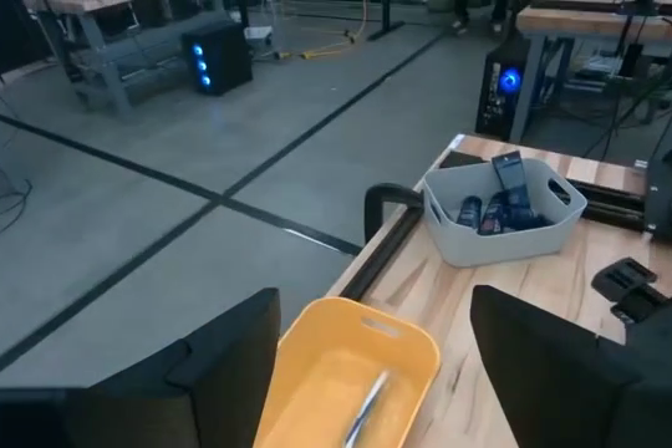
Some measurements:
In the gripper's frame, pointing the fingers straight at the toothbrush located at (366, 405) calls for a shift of 13 mm right and 255 mm down.
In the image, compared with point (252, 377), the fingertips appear higher.
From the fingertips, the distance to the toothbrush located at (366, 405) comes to 343 mm.
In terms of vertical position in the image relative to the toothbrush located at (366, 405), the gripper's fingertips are further up.
